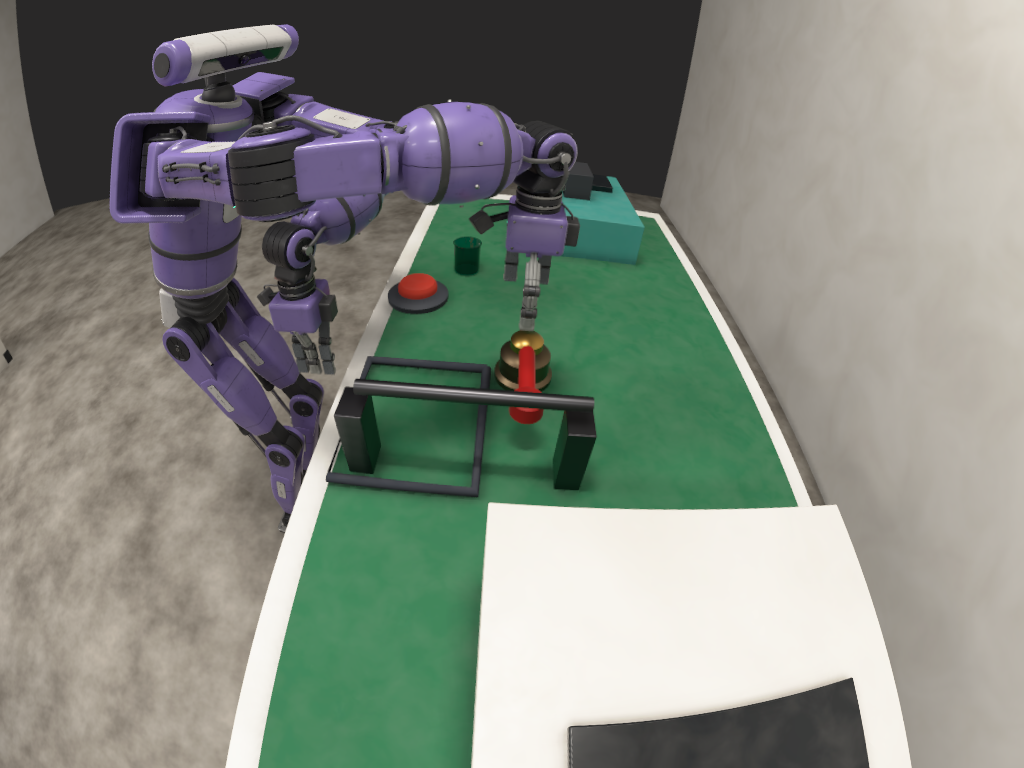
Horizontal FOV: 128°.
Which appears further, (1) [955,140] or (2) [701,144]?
(2) [701,144]

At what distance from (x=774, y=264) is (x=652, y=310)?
5.753 ft

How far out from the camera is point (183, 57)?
17.78 inches

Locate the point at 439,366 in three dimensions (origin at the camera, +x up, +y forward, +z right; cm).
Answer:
(3.3, 86.1, -13.8)

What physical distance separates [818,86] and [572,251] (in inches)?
75.51

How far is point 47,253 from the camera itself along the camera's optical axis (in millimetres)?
3118

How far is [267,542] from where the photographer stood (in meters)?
1.427

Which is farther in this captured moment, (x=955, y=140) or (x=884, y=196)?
(x=884, y=196)

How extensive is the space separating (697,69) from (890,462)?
3.626m

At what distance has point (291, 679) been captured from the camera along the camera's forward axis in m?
0.435

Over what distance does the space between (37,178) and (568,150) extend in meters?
7.919

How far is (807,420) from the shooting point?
195.0cm

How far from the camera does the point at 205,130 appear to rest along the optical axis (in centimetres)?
59.1

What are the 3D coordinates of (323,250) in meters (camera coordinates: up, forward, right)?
(0.969, 3.039, -1.368)

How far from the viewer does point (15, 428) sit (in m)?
1.522

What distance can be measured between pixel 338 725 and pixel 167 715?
1.203m

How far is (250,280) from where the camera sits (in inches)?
106.25

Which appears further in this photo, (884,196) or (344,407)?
(884,196)

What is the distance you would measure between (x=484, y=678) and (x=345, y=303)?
8.333 feet

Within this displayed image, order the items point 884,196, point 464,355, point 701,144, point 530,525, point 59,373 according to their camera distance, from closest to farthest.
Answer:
point 530,525, point 464,355, point 884,196, point 59,373, point 701,144

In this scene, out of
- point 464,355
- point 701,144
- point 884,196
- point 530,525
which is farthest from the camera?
point 701,144

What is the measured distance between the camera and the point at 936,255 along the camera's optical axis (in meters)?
1.117

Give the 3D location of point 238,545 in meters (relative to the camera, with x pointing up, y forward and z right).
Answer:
(-0.589, 1.395, -0.998)
